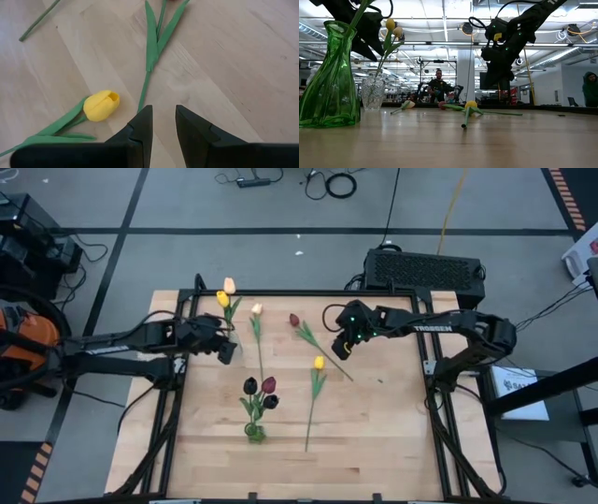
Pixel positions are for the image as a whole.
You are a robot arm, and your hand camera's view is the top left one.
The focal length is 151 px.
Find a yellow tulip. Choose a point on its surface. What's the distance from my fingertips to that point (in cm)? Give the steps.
Where the fingertips would meet: at (164, 110), depth ≈ 10.9 cm
Yellow tulip: at (101, 105), depth ≈ 16.9 cm
Ahead = object depth - fingertip depth = 16.9 - 10.9 = 6.0 cm
Right of the fingertips ≈ -6.5 cm
Down from the fingertips ≈ 0.5 cm
Straight-line distance = √(ahead² + right² + down²) = √(6.0² + (-6.5)² + 0.5²) = 8.9 cm
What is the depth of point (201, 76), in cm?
18.8
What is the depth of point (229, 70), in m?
0.183
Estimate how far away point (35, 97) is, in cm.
23.2
